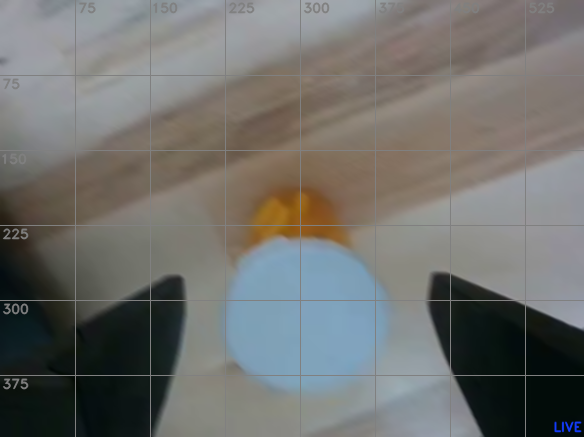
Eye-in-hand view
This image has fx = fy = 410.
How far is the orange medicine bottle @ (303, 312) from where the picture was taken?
3.9 inches
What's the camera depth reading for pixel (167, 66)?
5.6 inches
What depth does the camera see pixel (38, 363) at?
2.3 inches
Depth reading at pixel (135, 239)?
6.4 inches
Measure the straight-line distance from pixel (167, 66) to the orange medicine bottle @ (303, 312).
3.9 inches
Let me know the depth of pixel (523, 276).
7.1 inches
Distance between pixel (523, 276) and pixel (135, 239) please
6.5 inches
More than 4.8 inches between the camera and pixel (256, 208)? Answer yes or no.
yes
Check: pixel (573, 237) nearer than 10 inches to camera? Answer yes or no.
yes
